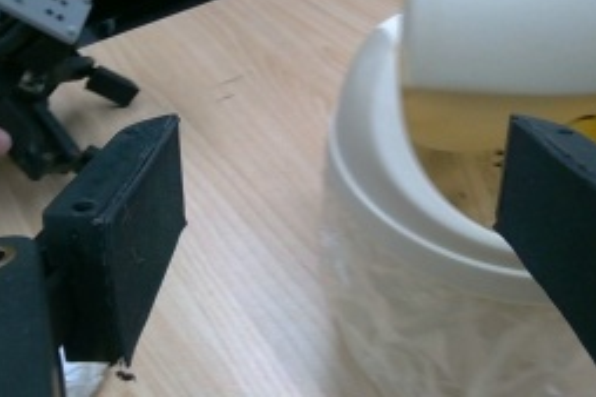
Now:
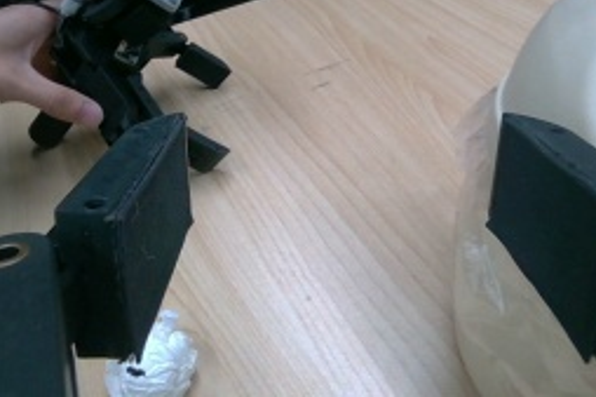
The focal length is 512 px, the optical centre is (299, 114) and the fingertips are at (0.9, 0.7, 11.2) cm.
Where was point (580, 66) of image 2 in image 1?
[369, 90]
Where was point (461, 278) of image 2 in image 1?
[323, 262]
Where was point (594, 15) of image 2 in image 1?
[382, 50]
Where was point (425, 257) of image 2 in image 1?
[313, 247]
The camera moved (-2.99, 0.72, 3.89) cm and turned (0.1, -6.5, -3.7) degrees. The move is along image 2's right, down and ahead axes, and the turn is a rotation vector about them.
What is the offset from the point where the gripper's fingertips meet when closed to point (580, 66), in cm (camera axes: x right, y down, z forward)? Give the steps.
Match in image 1: (369, 90)
Lens distortion: small
With the camera's turn undone = (369, 90) rotated by (-0.1, 6.5, 3.7) degrees = (431, 97)
Disparity in x = 431 - 580 = -149 px
Pixels from centre = 431 - 299 = 132 px
Depth = (focal length · move right - pixels from centre · move ahead) / disparity = (512 · (-2.99) - 132 · 3.89) / (-149) = (-1530.88 - 513.48) / (-149) = -2044.36 / (-149) = 13.7 cm
Right of the camera = (x - centre x) · depth / focal length = (580 - 299) · 13.7 / 512 = 7.5 cm
Down from the camera = (y - centre y) · depth / focal length = (66 - 114) · 13.7 / 512 = -1.3 cm
From the fingertips = (right, down, depth) - fingertips = (7.5, -1.3, 13.7) - (0.9, 0.7, 11.2) = (6.6, -2.0, 2.5) cm
Between the fingers? no
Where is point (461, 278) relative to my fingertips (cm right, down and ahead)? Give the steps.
Match in image 1: (323, 262)
Lens distortion: small
With the camera's turn undone = (323, 262) rotated by (-0.1, 6.5, 3.7) degrees = (372, 268)
Disparity in x = 372 - 461 = -89 px
Pixels from centre = 372 - 299 = 73 px
Depth = (focal length · move right - pixels from centre · move ahead) / disparity = (512 · (-2.99) - 73 · 3.89) / (-89) = (-1530.88 - 283.97) / (-89) = -1814.85 / (-89) = 20.4 cm
Right of the camera = (x - centre x) · depth / focal length = (461 - 299) · 20.4 / 512 = 6.5 cm
Down from the camera = (y - centre y) · depth / focal length = (278 - 114) · 20.4 / 512 = 6.5 cm
From the fingertips = (right, down, depth) - fingertips = (6.5, 6.5, 20.4) - (0.9, 0.7, 11.2) = (5.6, 5.8, 9.2) cm
Between the fingers? no
